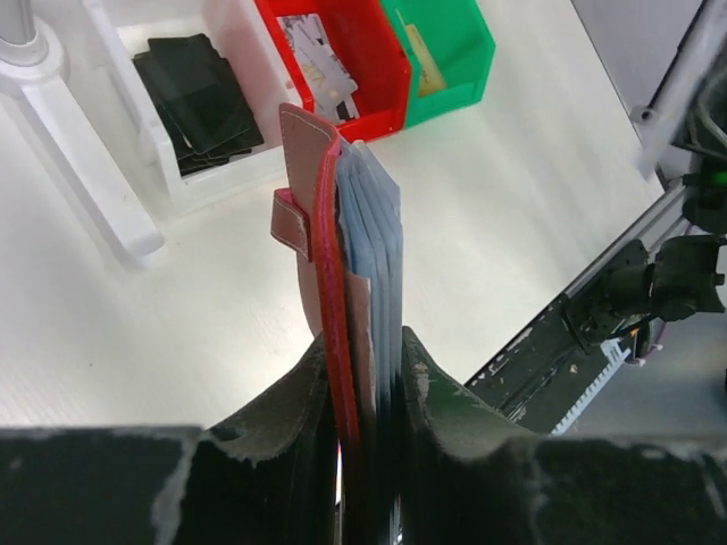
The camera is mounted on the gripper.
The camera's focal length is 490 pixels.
<question>Quick one: depth of the spot at column 227, row 167 in centimetres? Digits only.</question>
<answer>39.4</answer>
<question>Quick one: depth of the spot at column 386, row 221 in centimetres? Digits only.</question>
<answer>9.5</answer>
<question>Quick one: depth of the spot at column 400, row 72 in centimetres? Digits only.</question>
<answer>45.3</answer>
<question>Quick one: depth of the spot at column 618, row 69 in centimetres? Digits only.</question>
<answer>76.1</answer>
<question>Quick one: depth of the spot at column 224, row 367 in centimetres? Digits only.</question>
<answer>41.2</answer>
<question>Quick one: depth of the spot at column 701, row 185 in centimetres? Digits only.</question>
<answer>38.8</answer>
<question>The spot at column 185, row 73 from the spot at column 618, row 69, distance in centimetres? Digits only.</question>
<answer>66.8</answer>
<question>Tell me how far into the scene the spot at column 185, row 73 sits, measured from the camera. (in centimetres) Digits only.</question>
<answer>42.1</answer>
